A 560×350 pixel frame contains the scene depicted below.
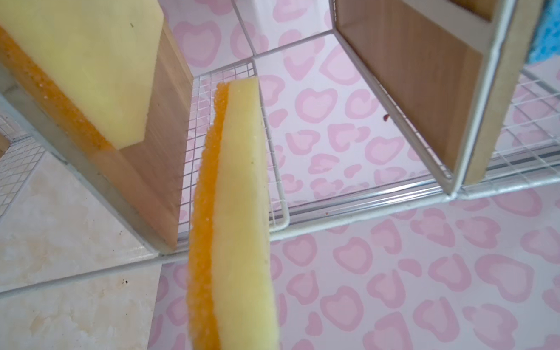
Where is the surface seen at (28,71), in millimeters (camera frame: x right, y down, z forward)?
(-84, -32, 80)

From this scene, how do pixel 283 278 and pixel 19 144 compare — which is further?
pixel 283 278

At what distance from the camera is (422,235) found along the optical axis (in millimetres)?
621

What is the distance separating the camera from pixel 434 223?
2.067 ft

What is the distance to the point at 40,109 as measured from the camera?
0.086 meters

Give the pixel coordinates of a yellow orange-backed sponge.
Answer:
[238, 245]

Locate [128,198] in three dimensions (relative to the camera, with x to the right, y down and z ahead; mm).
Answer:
(-72, 11, 127)

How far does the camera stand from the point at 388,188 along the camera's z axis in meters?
0.657

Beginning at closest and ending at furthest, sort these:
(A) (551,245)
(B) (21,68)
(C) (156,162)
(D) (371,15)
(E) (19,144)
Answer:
(B) (21,68), (C) (156,162), (D) (371,15), (E) (19,144), (A) (551,245)

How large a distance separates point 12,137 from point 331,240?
579 mm

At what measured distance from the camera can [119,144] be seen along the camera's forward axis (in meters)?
0.109

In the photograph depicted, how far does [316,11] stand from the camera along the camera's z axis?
0.408m

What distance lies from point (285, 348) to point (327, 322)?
8.7cm

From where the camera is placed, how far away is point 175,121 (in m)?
0.208

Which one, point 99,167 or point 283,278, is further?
point 283,278

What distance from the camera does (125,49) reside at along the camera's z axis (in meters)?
0.114

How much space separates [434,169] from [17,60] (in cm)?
19.0

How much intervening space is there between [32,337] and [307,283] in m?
0.450
